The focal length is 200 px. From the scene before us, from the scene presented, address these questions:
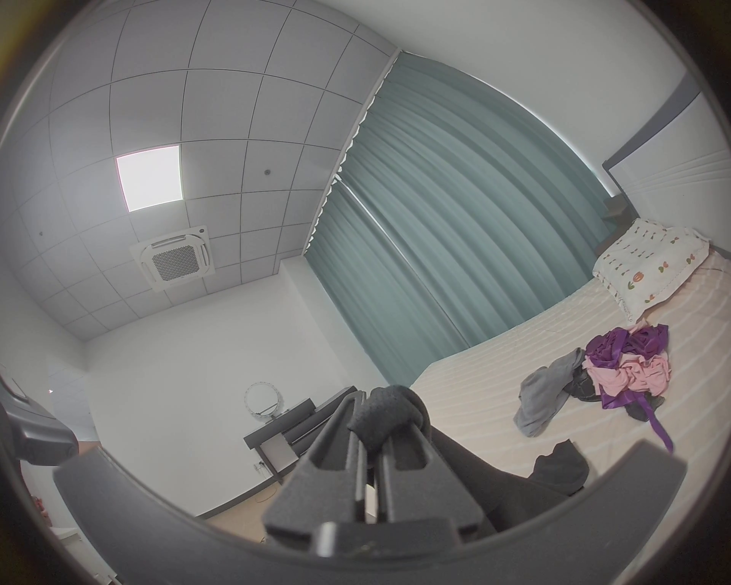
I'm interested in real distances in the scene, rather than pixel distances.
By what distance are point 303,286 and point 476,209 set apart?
2.721m

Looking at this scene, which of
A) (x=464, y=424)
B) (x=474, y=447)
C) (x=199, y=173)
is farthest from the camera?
(x=199, y=173)

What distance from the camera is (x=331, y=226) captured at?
2.748 meters

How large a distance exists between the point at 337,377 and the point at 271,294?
180.9 cm

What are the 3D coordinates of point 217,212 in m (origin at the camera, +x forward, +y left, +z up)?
(1.775, 1.627, 0.892)

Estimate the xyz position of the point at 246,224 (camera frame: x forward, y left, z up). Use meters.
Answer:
(2.182, 1.499, 0.868)

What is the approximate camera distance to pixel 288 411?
7.446 ft

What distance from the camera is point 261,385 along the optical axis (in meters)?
2.484

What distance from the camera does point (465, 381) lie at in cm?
101.9

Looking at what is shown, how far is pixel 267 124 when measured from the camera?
1332 millimetres

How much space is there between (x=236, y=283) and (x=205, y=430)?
229.3 cm

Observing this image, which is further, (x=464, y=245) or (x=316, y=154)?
(x=316, y=154)

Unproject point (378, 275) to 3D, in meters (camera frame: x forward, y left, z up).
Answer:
(2.380, -0.167, 0.211)

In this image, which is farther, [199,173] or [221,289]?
[221,289]

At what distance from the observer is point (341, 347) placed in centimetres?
297.0

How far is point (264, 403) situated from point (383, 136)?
3.625 meters

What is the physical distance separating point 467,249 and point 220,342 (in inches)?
132.99

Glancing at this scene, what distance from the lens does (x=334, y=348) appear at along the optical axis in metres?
2.917

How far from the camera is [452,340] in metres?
1.906

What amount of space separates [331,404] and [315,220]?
2.718 m

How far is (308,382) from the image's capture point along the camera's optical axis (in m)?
2.805

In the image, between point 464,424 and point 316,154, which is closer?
point 464,424

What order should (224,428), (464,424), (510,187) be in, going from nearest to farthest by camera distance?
(464,424) → (510,187) → (224,428)
